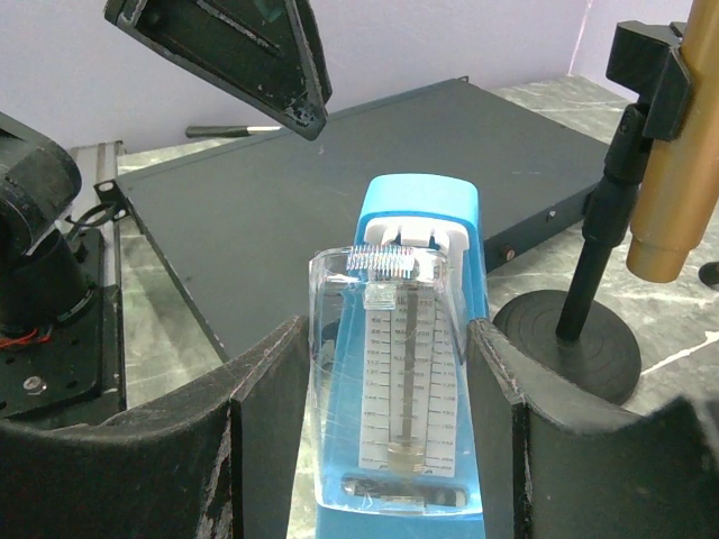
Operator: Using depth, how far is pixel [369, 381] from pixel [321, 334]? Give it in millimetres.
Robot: 18 mm
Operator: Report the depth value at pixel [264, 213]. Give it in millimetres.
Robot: 431 mm
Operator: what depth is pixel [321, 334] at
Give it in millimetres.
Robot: 134 mm
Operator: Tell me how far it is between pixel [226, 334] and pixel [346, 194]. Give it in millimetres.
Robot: 180 mm
